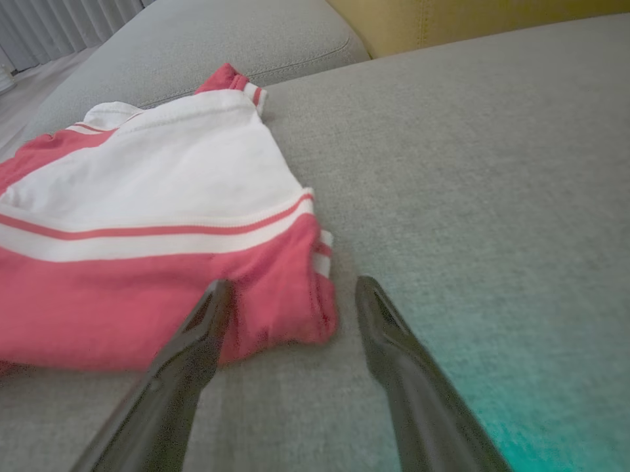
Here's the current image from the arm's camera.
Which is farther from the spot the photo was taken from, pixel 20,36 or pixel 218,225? pixel 20,36
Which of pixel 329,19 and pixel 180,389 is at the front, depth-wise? pixel 180,389
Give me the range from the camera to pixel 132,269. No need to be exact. about 11 cm
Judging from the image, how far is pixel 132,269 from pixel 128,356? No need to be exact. about 3 cm
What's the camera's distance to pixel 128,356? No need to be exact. about 9 cm
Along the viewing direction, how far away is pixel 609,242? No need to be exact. about 10 cm
